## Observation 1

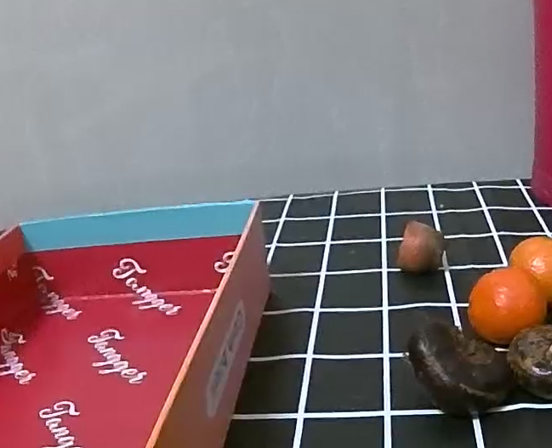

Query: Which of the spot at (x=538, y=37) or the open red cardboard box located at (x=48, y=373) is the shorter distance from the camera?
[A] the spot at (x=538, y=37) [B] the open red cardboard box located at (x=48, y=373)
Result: B
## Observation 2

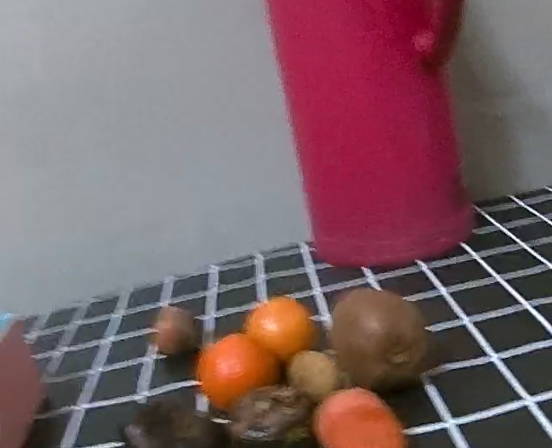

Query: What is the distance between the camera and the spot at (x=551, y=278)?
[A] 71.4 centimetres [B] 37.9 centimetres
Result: B
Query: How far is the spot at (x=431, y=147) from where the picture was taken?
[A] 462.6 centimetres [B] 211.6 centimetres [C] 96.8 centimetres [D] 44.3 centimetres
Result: D
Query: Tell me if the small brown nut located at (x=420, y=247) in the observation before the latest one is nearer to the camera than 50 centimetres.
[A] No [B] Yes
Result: B
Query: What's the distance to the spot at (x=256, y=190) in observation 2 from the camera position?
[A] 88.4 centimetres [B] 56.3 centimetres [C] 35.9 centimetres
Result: B
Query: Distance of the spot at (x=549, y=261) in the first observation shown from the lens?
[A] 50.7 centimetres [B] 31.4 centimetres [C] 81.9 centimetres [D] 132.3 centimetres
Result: B
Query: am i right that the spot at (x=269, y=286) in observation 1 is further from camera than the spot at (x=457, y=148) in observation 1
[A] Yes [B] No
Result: B
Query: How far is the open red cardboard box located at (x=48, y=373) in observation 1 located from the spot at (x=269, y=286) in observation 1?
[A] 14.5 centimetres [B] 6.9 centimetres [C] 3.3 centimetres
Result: A
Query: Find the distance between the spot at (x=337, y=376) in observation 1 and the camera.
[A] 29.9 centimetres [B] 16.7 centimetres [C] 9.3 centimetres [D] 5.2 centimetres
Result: A
